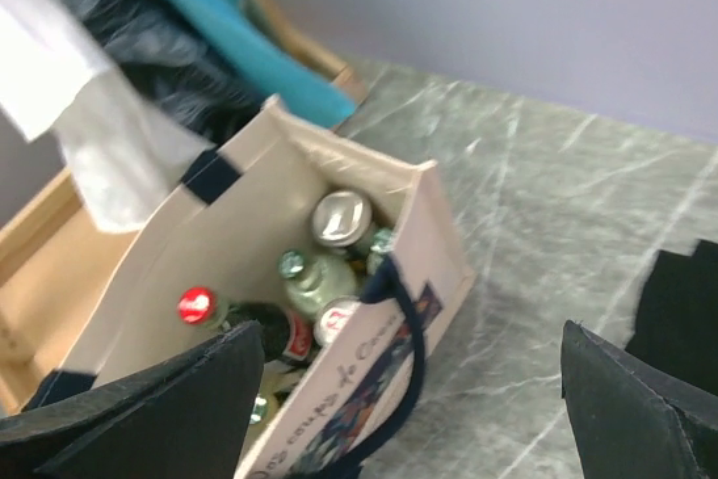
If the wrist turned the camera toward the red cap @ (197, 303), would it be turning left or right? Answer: Left.
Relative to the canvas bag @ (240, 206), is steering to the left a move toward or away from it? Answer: Toward.
